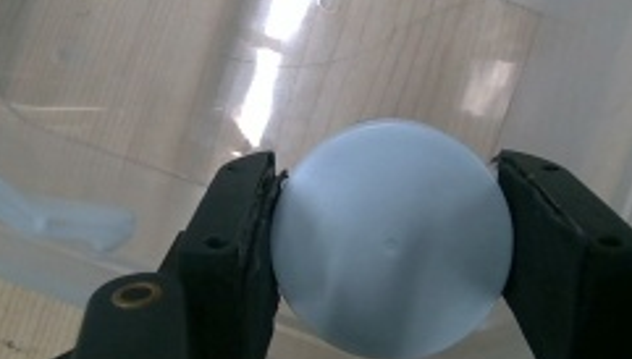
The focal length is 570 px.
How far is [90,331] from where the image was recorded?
6.3 centimetres

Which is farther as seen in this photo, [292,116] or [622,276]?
[292,116]

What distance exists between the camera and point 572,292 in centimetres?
7.2

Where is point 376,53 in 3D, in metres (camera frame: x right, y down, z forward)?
(0.020, -0.042, 0.187)

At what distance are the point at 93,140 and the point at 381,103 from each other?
9.9 cm

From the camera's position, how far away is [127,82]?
0.634 feet

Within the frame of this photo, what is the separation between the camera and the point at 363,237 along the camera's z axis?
0.084 m

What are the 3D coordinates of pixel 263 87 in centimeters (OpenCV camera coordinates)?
(-1.7, -3.1, 19.1)

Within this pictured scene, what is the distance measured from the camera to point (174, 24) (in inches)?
7.49

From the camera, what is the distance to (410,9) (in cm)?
18.5

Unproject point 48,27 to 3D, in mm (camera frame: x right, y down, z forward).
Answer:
(-90, -52, 193)

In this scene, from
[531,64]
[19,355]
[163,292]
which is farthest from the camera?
[19,355]

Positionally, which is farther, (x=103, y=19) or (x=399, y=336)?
(x=103, y=19)

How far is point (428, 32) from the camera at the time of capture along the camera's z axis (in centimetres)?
18.6

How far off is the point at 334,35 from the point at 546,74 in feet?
0.234

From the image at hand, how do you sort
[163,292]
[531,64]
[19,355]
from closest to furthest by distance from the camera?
[163,292]
[531,64]
[19,355]

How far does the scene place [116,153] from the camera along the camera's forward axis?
0.196 m

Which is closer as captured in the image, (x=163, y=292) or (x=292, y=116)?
(x=163, y=292)

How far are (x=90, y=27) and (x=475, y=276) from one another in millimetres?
161

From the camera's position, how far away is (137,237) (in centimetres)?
19.9

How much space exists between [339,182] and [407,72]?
0.111m

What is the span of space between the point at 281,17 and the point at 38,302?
13.2 cm
